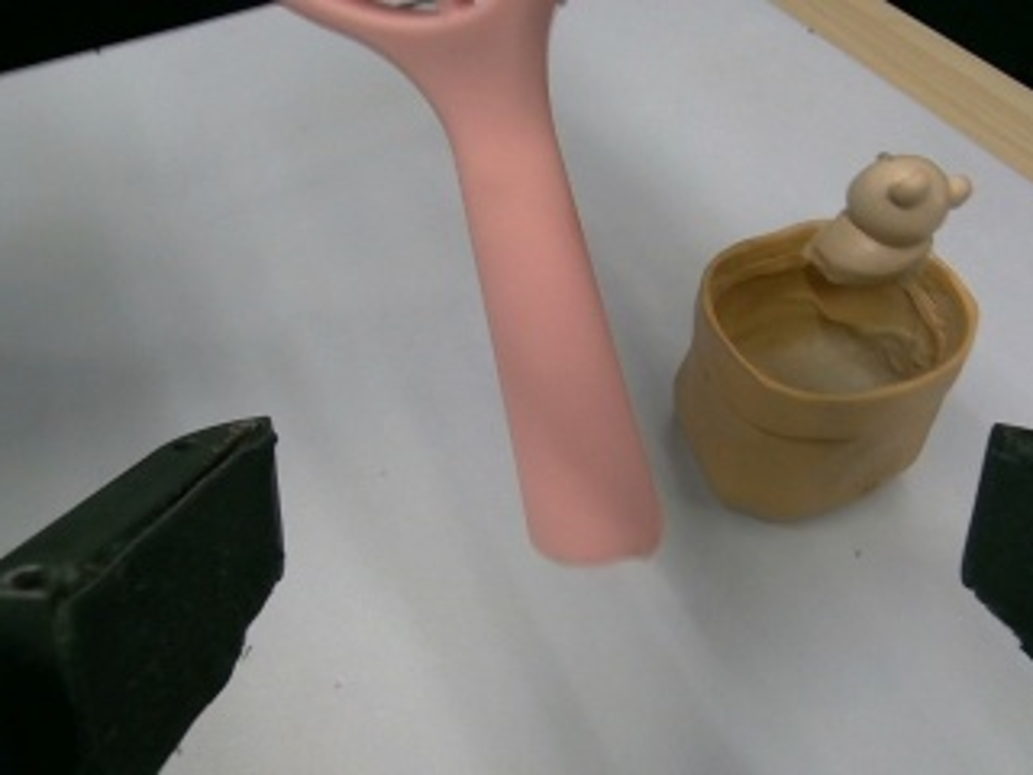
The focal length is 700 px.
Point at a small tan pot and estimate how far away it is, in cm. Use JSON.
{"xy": [824, 363], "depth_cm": 24.5}
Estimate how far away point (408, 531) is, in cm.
24.5
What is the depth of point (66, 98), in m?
0.401
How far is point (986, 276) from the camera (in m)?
0.302
